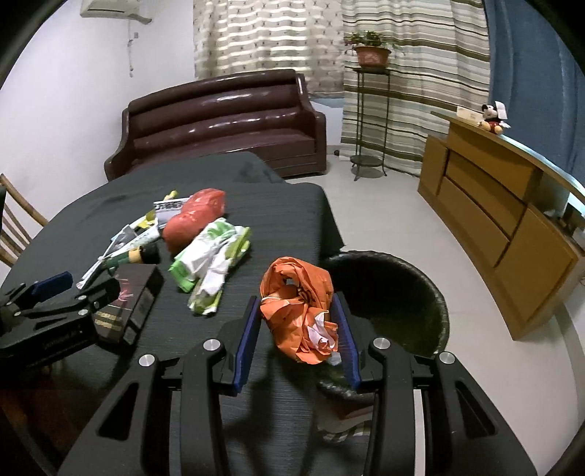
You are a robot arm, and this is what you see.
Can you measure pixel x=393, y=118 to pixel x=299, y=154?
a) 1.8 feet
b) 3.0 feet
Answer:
b
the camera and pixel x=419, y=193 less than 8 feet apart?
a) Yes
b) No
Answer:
a
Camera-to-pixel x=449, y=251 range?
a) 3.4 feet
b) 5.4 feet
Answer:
a
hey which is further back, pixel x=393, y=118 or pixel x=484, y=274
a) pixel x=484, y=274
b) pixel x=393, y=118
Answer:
b
